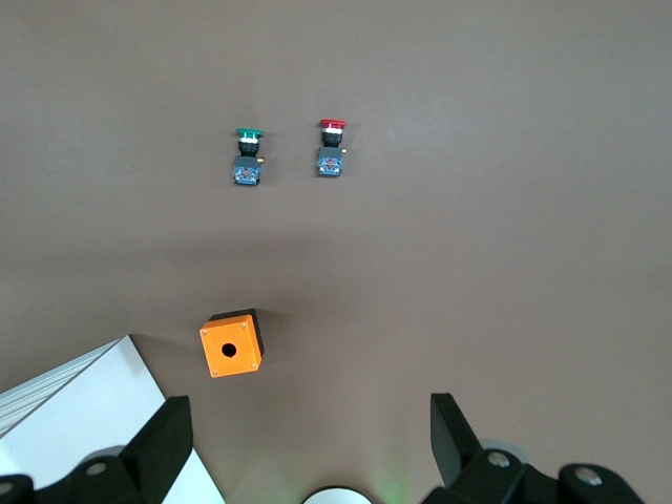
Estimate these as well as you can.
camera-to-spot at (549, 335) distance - 662mm
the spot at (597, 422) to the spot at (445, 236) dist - 430mm
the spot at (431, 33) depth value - 571mm
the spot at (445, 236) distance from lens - 630mm
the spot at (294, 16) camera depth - 567mm
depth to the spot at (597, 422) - 695mm
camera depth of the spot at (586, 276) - 642mm
